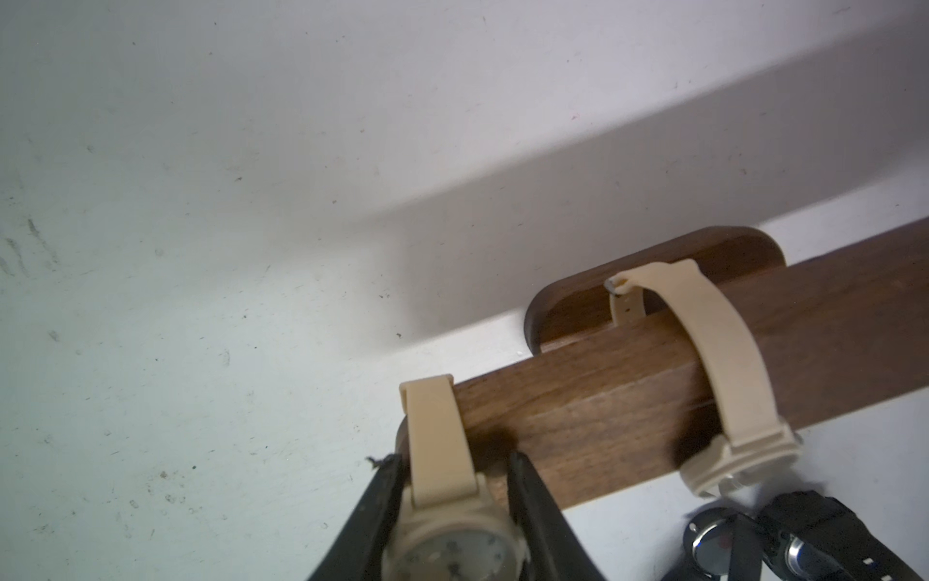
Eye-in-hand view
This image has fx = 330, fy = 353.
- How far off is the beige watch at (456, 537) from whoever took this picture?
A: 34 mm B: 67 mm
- B
